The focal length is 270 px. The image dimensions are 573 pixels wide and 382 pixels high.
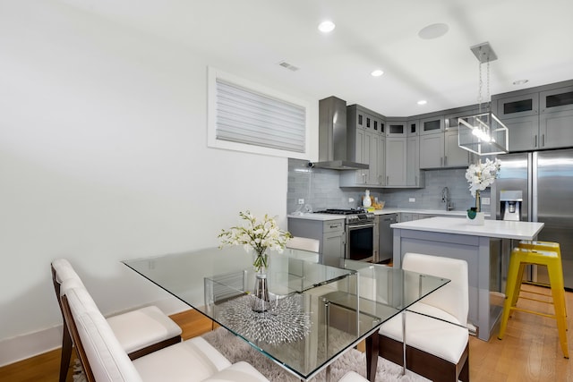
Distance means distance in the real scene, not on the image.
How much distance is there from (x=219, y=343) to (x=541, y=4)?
363cm

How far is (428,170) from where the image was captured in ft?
17.4

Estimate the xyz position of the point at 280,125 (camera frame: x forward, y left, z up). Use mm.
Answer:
(3826, 81, 914)

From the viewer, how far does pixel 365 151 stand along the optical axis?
189 inches

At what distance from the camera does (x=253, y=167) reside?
348 centimetres

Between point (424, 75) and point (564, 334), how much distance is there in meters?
2.89

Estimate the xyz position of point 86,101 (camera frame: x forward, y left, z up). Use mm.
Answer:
(2260, 1653, 739)

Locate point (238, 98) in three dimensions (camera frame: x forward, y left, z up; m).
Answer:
(3.32, 0.58, 1.12)

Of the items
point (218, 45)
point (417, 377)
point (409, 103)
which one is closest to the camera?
point (417, 377)

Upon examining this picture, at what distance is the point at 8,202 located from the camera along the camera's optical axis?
6.41 ft

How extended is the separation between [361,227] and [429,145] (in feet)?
7.29

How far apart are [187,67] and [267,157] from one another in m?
1.39

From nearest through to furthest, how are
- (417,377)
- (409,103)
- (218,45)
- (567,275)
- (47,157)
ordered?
1. (417,377)
2. (47,157)
3. (218,45)
4. (567,275)
5. (409,103)

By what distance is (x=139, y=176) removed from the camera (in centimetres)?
254

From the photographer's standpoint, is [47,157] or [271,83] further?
[271,83]

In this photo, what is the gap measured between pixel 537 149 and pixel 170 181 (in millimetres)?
4717

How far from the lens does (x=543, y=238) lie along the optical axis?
12.0 feet

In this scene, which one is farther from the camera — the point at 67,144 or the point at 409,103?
the point at 409,103

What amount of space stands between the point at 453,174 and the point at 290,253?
4.12 m

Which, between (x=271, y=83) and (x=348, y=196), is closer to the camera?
(x=271, y=83)

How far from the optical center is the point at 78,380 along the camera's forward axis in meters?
1.72

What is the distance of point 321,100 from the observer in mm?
4379

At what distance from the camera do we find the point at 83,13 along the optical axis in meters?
2.25
